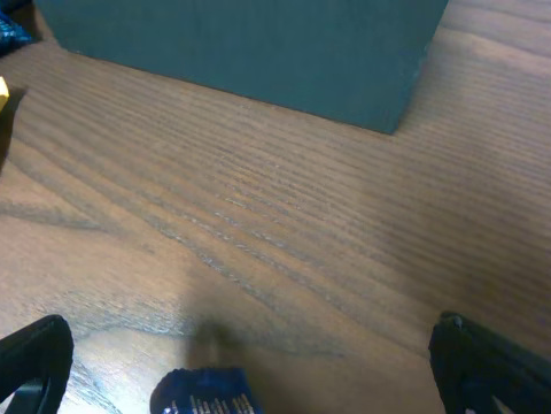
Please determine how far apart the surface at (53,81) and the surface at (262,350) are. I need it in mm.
My estimate is 191 millimetres.

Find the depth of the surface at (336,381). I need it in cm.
Its depth is about 13.8 centimetres.

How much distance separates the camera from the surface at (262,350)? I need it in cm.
That's 14.2 centimetres.

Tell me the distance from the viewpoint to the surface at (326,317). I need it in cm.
The camera is 14.8 centimetres from the surface at (326,317).

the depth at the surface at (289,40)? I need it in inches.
Estimated at 6.1 inches.

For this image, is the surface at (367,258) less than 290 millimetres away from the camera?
yes

